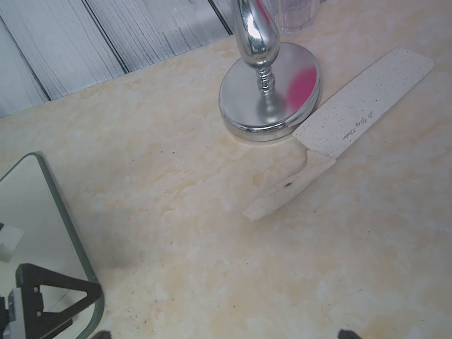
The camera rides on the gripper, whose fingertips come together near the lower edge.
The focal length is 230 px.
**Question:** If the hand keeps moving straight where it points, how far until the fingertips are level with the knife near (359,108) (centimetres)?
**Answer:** 24.1 centimetres

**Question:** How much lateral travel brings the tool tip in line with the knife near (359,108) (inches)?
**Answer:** right 6.4 inches

